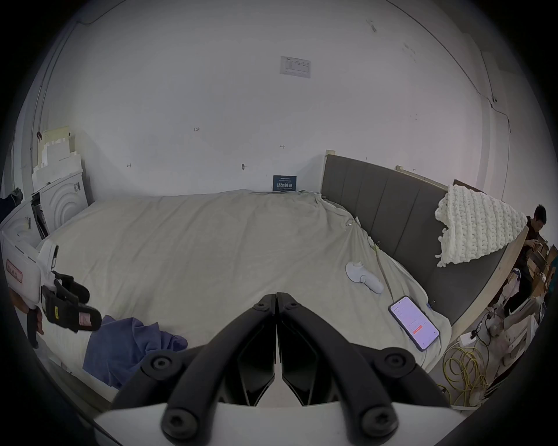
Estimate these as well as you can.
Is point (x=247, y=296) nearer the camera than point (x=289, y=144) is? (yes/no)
yes
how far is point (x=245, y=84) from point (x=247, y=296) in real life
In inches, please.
48.3 inches
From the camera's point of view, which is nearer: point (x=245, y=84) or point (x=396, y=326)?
point (x=396, y=326)
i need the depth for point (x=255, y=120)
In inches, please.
38.6 inches
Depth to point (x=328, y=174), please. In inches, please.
41.5 inches
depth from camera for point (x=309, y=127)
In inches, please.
41.6 inches
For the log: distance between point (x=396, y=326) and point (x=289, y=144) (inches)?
46.2 inches
